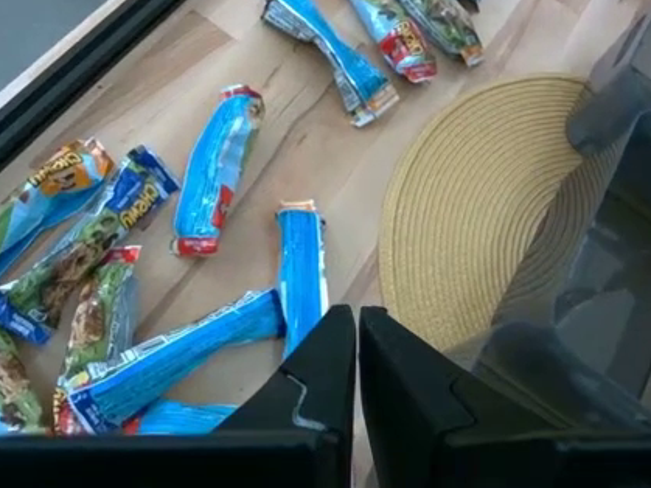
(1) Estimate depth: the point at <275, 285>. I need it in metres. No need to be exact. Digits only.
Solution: 0.33
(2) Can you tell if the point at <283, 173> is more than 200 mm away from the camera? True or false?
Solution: True
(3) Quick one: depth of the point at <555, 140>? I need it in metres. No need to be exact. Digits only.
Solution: 0.42
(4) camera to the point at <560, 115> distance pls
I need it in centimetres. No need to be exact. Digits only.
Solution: 43
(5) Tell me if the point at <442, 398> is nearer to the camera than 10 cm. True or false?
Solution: True
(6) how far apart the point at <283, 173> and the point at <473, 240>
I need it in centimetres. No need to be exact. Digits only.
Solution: 15
